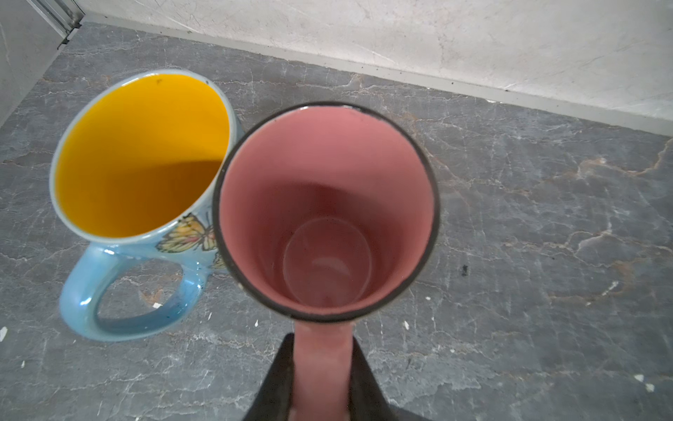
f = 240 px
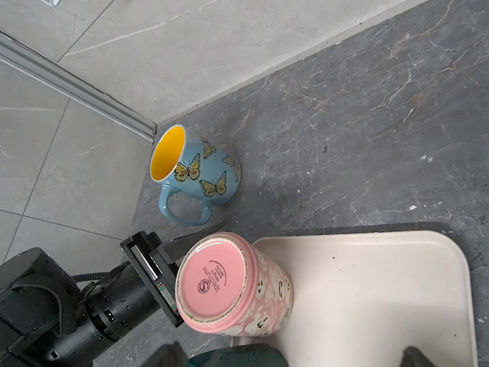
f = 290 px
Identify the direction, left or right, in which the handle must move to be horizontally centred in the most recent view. right
